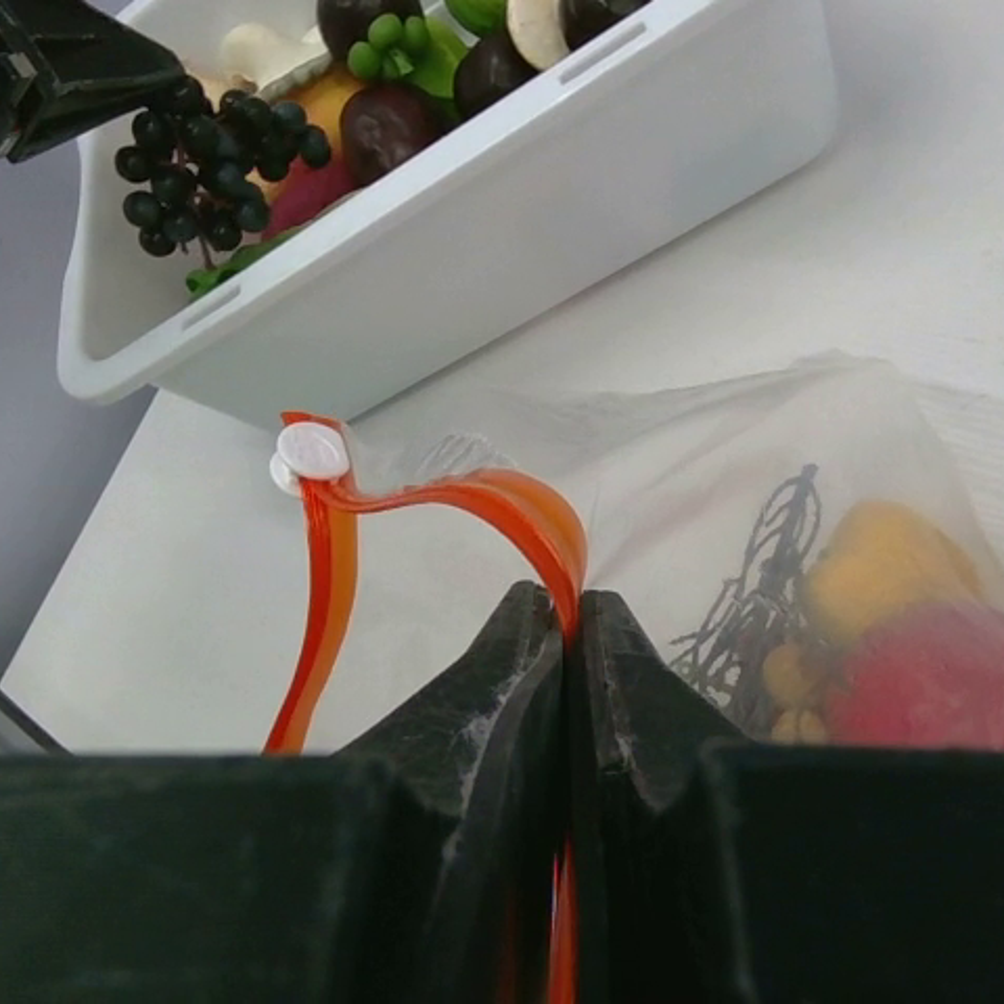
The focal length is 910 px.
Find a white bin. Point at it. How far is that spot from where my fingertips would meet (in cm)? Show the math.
Where the fingertips would meet: pixel (565, 609), depth ~ 14.9 cm
White bin: pixel (676, 116), depth ~ 39.4 cm
Forward = object depth - fingertip depth = 39.4 - 14.9 = 24.5 cm
Right of the fingertips ~ 4.4 cm
Down from the fingertips ~ -18.6 cm
Distance = sqrt(forward**2 + right**2 + down**2) = sqrt(24.5**2 + 4.4**2 + (-18.6)**2) = 31.1 cm
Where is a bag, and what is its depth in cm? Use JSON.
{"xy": [762, 490], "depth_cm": 41.2}
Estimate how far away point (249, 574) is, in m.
0.555
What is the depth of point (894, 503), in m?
0.381
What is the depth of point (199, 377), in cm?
46.6
